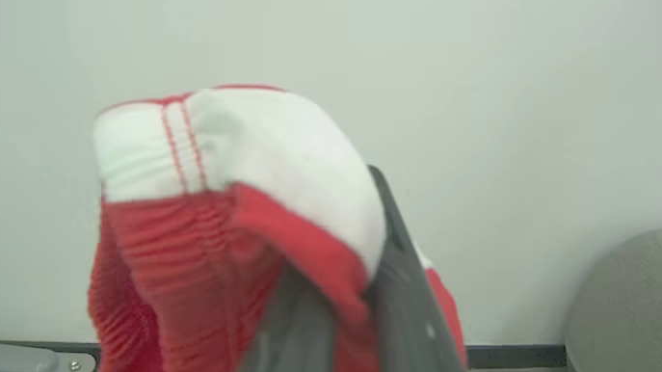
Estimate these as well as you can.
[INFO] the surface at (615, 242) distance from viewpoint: 69.9 centimetres
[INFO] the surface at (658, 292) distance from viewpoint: 55.8 centimetres
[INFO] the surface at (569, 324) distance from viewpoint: 69.8 centimetres
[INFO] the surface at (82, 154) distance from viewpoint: 57.2 centimetres
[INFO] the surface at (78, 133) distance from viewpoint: 56.1 centimetres
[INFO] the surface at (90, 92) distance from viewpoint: 54.0 centimetres
